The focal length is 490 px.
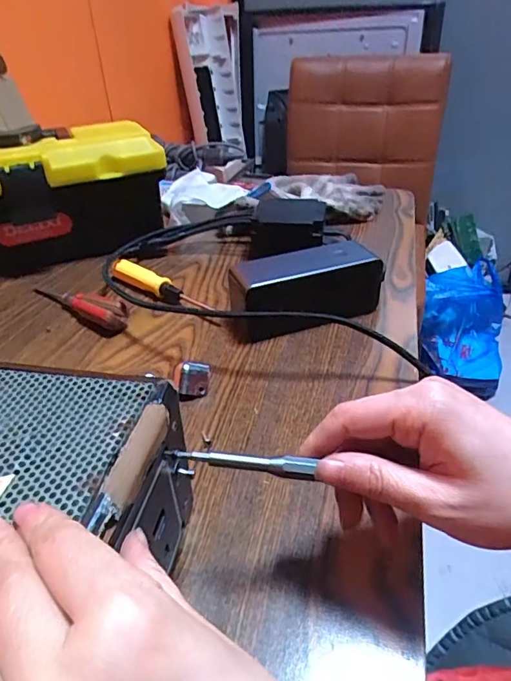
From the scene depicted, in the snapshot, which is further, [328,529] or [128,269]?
[128,269]

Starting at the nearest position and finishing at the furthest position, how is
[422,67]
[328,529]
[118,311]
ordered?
1. [328,529]
2. [118,311]
3. [422,67]

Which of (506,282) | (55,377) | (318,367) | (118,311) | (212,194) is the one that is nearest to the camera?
(55,377)

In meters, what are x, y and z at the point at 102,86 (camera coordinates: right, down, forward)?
(-0.378, -0.629, 1.204)

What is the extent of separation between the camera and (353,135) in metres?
1.303

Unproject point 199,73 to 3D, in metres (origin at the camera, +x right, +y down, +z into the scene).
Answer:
(-0.169, -0.808, 1.473)

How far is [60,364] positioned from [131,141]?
0.271m

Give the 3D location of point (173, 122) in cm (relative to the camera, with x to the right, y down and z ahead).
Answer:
(-31.9, -84.8, 189.2)

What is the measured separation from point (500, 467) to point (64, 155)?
490 mm

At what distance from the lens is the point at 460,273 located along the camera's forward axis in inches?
52.69

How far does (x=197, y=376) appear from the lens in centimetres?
36.7

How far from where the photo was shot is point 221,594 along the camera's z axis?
0.244m

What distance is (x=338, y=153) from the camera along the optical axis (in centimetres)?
144.4

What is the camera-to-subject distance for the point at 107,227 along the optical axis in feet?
1.809

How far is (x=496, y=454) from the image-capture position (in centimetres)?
19.2

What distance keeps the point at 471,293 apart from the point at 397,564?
1.178 meters

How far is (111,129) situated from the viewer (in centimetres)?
53.9

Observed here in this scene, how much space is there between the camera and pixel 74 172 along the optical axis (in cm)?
50.4

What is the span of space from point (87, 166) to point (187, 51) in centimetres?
114.0

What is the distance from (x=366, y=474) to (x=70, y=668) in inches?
5.25

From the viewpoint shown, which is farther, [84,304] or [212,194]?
[212,194]

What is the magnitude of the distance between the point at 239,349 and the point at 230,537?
0.574 feet
